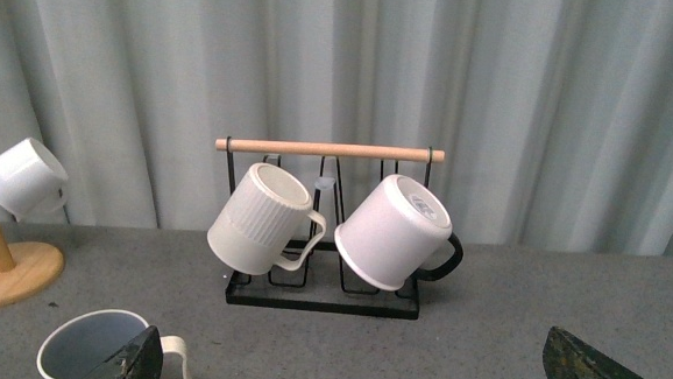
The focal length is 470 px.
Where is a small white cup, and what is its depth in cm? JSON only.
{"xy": [23, 179], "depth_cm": 51.9}
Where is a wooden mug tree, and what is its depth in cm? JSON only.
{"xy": [8, 274], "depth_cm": 58.7}
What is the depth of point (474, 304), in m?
0.555
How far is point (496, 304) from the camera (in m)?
0.556
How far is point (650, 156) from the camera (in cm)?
61.4
